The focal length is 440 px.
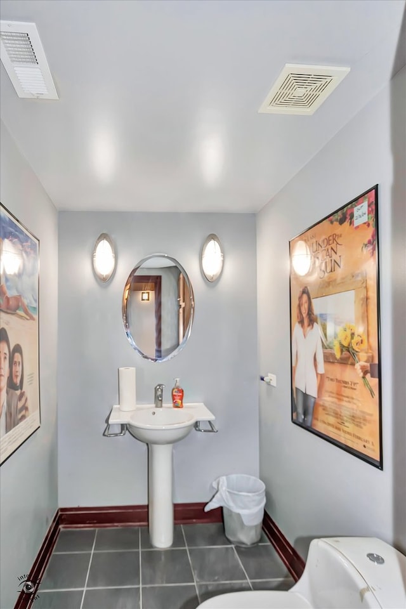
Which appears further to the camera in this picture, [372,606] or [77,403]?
[77,403]

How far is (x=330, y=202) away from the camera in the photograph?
84.0 inches

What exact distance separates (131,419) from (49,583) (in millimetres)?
988

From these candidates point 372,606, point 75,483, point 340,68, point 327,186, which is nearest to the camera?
point 372,606

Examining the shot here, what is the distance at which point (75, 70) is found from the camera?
1.53 meters

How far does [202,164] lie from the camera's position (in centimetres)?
242

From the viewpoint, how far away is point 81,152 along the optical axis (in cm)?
223

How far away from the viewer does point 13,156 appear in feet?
6.82

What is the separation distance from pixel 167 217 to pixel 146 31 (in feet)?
6.60

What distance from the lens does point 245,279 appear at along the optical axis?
134 inches

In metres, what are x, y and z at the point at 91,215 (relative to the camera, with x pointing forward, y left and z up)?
(3.28, 0.84, 0.67)

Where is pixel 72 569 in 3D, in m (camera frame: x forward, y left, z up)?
(2.61, 0.78, -1.58)

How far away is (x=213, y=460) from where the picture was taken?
10.9 feet

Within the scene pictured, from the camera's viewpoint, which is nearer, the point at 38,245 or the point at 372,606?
the point at 372,606

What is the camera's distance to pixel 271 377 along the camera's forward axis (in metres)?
3.01

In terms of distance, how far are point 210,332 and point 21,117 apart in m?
1.98

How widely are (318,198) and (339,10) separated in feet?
3.49

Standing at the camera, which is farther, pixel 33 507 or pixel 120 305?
pixel 120 305

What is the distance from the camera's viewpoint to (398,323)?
1.58 meters

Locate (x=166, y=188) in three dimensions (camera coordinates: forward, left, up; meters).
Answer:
(2.81, 0.23, 0.74)

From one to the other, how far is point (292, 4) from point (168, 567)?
2.84 m

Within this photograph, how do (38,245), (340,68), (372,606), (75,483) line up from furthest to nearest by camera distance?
(75,483) > (38,245) > (340,68) > (372,606)

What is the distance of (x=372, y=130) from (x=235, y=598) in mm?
1893
